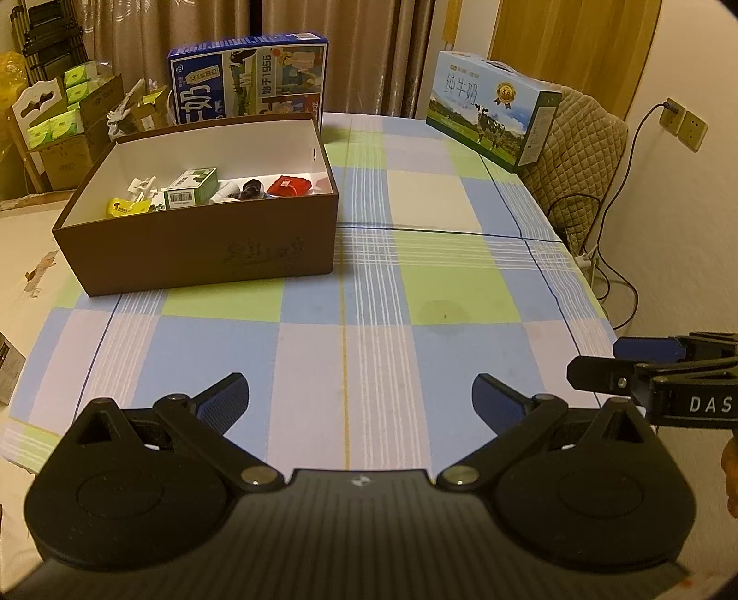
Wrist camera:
[request] What's the camera depth reading for point <565, 202> (centimetres)?
[reply] Approx. 89.9 centimetres.
[request] Tell me: point <192, 423> or point <381, 86>, which is nearer the camera?
[reply] Point <192, 423>.
[request] I'd like the distance from the camera to point <237, 189>. I need it in centimetres.
[reply] Approx. 48.7 centimetres.
[request] What is the direct line distance between point <237, 189> and point <381, 86> (centimetres)?
[reply] Approx. 127.8 centimetres.
[request] Is point <288, 165> nearer to the camera than point <395, 158>, or the other way round?
[reply] Point <288, 165>.
[request] Give the depth of point <444, 275> relative to the camera. I need it in centimetres.
[reply] Approx. 44.3 centimetres.
[request] I need the actual distance from point <444, 275> to point <565, 202>, not the on-screen one. I need it in centimetres.
[reply] Approx. 73.7 centimetres.
